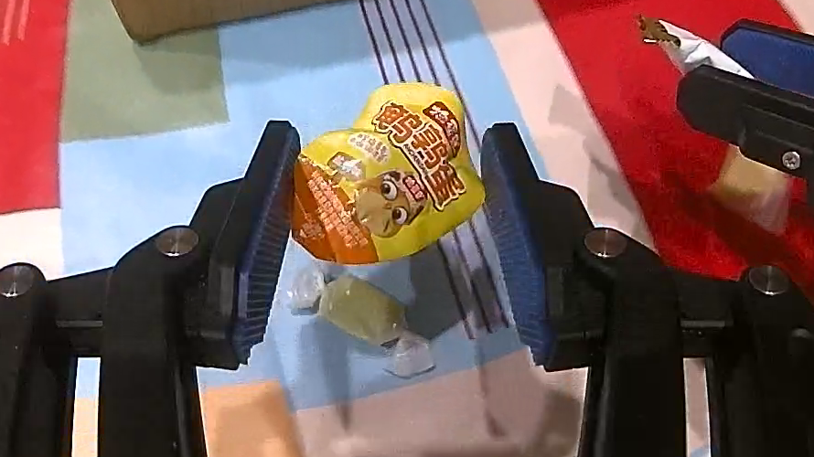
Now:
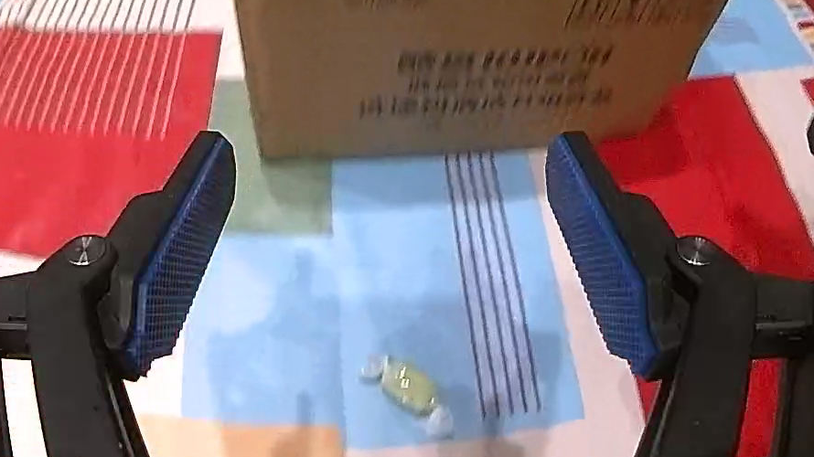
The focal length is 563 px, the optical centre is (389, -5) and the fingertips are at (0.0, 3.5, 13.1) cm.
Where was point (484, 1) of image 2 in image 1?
out of view
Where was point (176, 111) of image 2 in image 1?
[35, 5]
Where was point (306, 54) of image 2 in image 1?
out of view
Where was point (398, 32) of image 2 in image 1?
out of view
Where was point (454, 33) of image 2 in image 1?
out of view
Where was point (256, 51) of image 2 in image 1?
out of view
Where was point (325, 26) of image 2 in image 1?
out of view
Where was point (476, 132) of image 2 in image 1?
out of view
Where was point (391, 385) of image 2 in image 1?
[335, 312]
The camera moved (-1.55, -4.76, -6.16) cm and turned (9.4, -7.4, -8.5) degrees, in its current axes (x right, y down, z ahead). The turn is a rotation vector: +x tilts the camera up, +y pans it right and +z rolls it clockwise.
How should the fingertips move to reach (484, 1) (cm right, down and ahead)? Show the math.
Same point in image 1: out of view, so can't triangulate
Depth by eye ≈ 21.9 cm
Right of the camera = (x − centre x) × depth ÷ focal length = (484 − 389) × 21.9 ÷ 563 = 3.7 cm
Down from the camera = (y − centre y) × depth ÷ focal length = (1 − (-5)) × 21.9 ÷ 563 = 0.2 cm
From the fingertips = (right, down, depth) − fingertips = (3.7, 0.2, 21.9) − (0.0, 3.5, 13.1) = (3.7, -3.3, 8.8) cm
Between the fingers? no
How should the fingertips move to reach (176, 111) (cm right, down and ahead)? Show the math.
Same point in image 1: (35, 5)
Lens distortion: too large to triangulate
Depth by eye ≈ 31.2 cm
Right of the camera ≈ -12.6 cm
Down from the camera ≈ 6.9 cm
From the fingertips = (right, down, depth) − fingertips = (-12.6, 6.9, 31.2) − (0.0, 3.5, 13.1) = (-12.6, 3.4, 18.1) cm
Between the fingers? no
